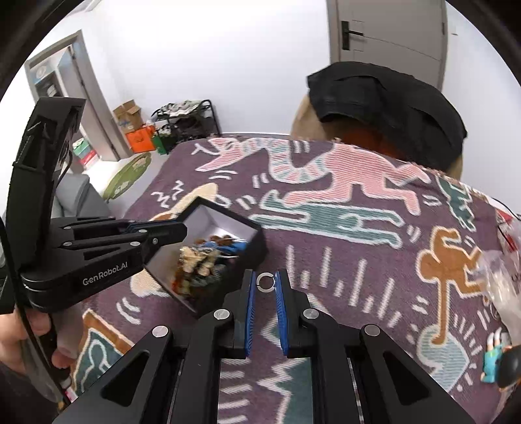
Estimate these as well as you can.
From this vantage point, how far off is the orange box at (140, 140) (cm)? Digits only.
198.0
